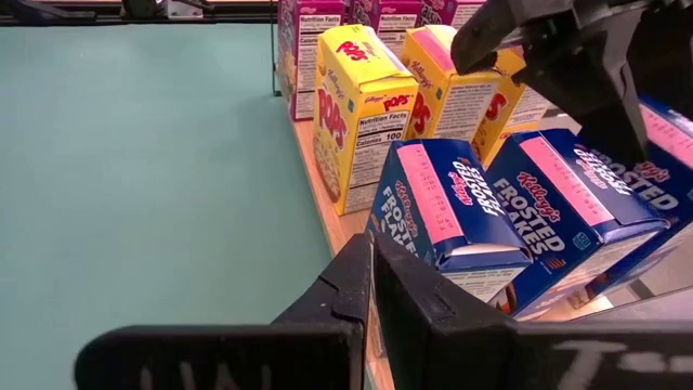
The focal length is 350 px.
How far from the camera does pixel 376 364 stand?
21.8 cm

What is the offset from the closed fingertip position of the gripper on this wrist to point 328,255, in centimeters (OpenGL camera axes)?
(-2.5, -3.7, -20.7)

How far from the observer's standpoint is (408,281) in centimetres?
7.3

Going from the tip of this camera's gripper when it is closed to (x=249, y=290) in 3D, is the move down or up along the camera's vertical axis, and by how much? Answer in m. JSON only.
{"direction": "down", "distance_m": 0.061}

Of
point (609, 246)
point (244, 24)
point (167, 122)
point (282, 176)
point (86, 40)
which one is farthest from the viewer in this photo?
point (244, 24)

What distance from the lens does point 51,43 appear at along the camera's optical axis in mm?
488

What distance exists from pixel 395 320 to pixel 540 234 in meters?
0.132

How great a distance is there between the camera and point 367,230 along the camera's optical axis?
0.724ft

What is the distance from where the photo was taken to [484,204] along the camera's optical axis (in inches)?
5.80

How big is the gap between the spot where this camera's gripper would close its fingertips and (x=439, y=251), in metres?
0.034

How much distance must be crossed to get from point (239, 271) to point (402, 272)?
24.6cm

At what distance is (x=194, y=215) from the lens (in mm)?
328

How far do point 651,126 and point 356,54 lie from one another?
170mm

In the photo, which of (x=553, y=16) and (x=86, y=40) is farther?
(x=86, y=40)

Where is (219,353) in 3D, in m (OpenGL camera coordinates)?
(-0.012, -0.016, -0.035)

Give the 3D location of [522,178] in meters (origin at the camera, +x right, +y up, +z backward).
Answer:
(0.093, 0.008, -0.183)

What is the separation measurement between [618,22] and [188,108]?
415mm

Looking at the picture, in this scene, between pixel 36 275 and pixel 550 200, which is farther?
pixel 36 275

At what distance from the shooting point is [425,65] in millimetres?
247

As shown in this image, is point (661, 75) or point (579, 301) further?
point (579, 301)

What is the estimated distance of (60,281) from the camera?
272 mm

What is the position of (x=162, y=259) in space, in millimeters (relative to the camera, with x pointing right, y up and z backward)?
(-153, -56, -295)

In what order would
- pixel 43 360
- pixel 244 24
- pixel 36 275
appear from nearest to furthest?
1. pixel 43 360
2. pixel 36 275
3. pixel 244 24

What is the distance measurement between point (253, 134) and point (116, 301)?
8.64 inches

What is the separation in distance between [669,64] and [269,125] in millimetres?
358

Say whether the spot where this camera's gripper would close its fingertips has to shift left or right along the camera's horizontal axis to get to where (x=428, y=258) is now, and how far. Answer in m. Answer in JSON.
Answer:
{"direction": "right", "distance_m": 0.022}

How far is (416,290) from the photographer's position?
2.72 inches
